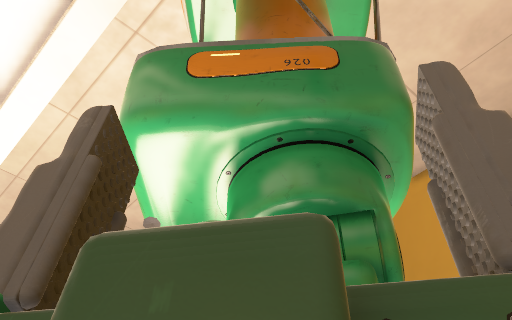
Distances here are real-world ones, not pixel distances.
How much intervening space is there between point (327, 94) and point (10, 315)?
0.400m

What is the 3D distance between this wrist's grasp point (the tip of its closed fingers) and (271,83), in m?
0.317

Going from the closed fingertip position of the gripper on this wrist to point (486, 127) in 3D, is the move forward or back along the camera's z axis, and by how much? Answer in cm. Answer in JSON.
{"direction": "back", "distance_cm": 4.5}

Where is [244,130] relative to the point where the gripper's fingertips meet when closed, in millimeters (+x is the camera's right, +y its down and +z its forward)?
(-14, -16, 302)

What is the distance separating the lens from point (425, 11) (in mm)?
1324

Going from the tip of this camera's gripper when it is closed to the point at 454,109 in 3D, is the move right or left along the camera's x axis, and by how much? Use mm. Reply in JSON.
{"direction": "right", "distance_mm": 47}

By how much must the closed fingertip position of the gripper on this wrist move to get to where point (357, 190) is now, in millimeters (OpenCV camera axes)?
(88, 40, 275)

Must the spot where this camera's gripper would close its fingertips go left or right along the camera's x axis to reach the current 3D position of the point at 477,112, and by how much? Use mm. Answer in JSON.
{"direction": "right", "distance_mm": 51}

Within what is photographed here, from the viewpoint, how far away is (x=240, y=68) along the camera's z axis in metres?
0.490

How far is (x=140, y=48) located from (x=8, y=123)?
0.829 meters

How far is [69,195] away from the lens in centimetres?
12.0

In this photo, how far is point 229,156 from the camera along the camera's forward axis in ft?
1.585

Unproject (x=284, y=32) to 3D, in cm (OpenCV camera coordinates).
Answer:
(4.1, -18.4, 69.6)

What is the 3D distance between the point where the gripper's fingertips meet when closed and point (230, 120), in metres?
0.302

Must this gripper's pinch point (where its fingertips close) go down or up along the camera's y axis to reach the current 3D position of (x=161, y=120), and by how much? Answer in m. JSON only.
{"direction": "up", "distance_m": 0.025}

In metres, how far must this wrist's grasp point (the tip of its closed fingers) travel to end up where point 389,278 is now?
0.290

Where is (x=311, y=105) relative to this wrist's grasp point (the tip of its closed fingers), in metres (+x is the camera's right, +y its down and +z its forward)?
(0.048, -0.038, 0.290)

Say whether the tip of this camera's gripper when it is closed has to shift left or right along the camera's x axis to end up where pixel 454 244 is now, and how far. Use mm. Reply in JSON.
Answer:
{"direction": "right", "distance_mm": 45}

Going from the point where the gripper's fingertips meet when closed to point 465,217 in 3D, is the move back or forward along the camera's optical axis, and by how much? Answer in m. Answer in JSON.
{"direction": "back", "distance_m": 0.047}

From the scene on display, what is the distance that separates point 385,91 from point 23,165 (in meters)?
1.589
